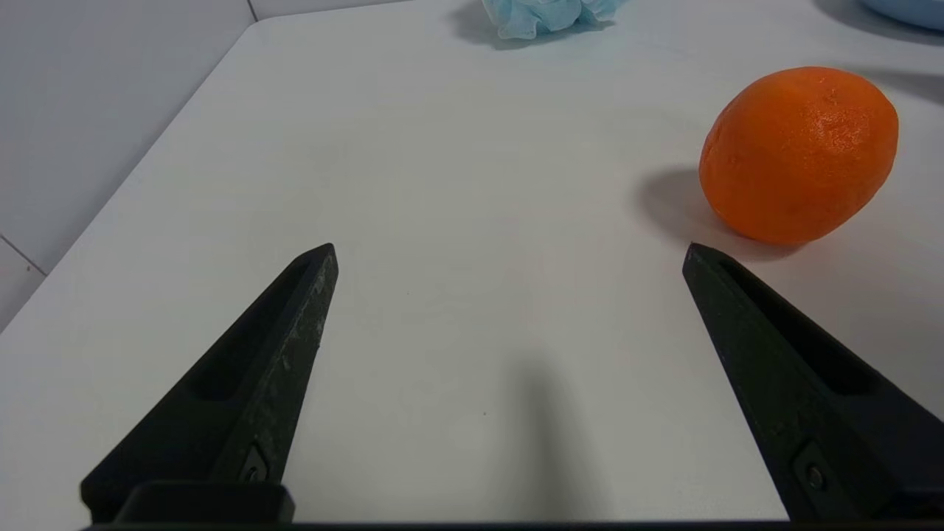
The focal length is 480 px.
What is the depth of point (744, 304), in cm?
9.8
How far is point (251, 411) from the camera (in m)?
0.075
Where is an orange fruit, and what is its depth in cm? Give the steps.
Pixel: (798, 153)
Endpoints: (739, 94), (857, 212)
Span in the image = √((857 − 739)² + (212 − 94)²) = 167 px
Actual span ≈ 6.9 cm
Distance from the camera = focal length × actual span / span in the image = 480 × 6.9 / 167 = 19.8 cm
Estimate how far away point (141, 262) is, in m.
0.270
